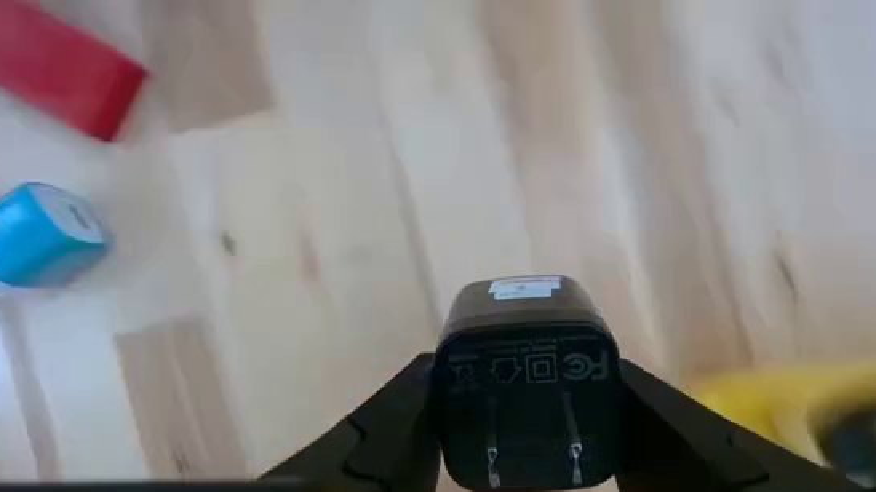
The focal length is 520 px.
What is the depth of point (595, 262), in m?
0.22
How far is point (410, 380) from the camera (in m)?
0.09
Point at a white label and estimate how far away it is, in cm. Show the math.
Position in the image: (512, 288)
Edge pixels: (489, 289), (560, 286)
Span in pixels = √((560 - 489)² + (289 - 286)²) = 71 px
True span ≈ 1.5 cm
Depth = focal length · true span / span in pixels = 520 · 1.5 / 71 = 11.0 cm
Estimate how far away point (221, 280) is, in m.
0.21
